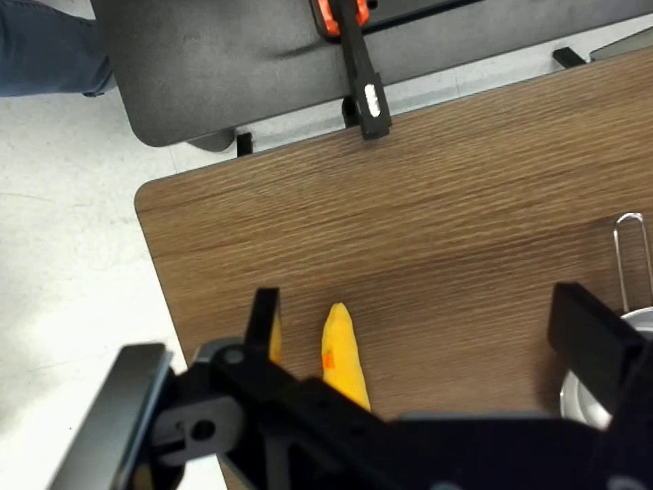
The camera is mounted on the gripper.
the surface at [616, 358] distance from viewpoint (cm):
12.8
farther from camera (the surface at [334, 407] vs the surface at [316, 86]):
surface at [316, 86]
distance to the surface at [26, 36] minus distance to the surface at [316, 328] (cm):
26.5
